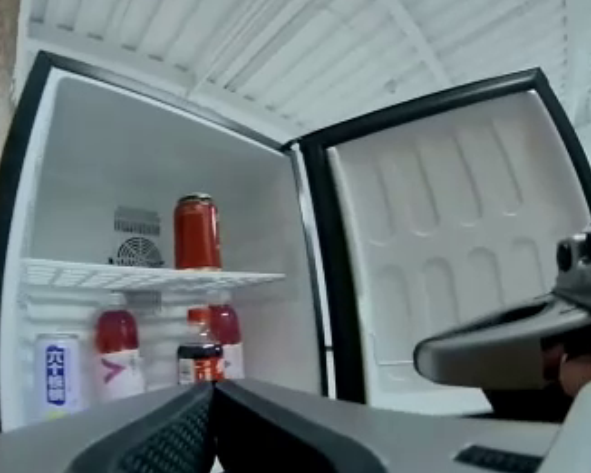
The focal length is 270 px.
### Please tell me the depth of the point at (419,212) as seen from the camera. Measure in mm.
around 391 mm

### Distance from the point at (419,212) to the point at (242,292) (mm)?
around 312 mm

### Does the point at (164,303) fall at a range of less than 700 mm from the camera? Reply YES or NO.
YES

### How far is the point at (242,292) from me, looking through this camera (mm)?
around 483 mm

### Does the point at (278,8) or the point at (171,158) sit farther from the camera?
the point at (278,8)

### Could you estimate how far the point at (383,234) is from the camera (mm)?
around 398 mm

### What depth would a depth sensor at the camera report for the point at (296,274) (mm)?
around 431 mm

